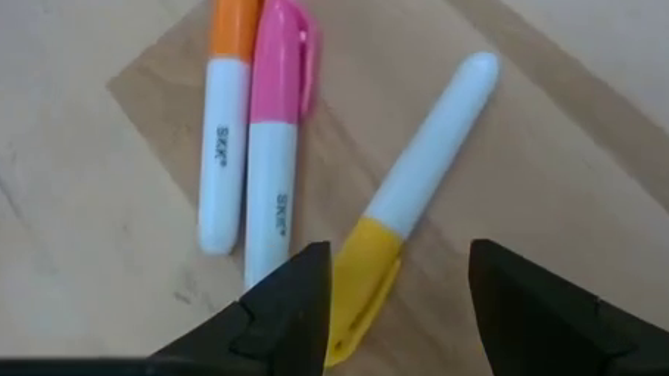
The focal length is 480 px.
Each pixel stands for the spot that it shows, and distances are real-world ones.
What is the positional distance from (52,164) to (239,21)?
0.07 metres

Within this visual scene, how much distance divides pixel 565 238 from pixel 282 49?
0.09 m

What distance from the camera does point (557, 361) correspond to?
0.07 m

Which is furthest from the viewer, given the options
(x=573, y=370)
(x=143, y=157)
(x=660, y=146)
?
(x=143, y=157)

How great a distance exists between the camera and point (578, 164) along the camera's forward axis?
114mm

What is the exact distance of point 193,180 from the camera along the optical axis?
134mm

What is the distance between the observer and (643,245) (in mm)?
108

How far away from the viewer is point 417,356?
0.11 m

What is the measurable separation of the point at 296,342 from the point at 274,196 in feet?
0.17

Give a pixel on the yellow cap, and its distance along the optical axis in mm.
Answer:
(361, 292), 113 mm

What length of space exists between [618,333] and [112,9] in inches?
6.22

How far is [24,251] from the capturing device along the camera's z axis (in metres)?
0.14

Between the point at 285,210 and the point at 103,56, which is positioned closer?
the point at 285,210

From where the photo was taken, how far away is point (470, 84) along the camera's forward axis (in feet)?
0.39

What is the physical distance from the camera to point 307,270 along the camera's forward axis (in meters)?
0.09

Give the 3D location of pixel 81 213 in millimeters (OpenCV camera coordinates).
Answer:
(-72, 7, 140)

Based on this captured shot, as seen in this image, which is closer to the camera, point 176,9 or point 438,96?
point 438,96

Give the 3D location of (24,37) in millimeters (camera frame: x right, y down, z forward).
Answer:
(-98, -48, 155)
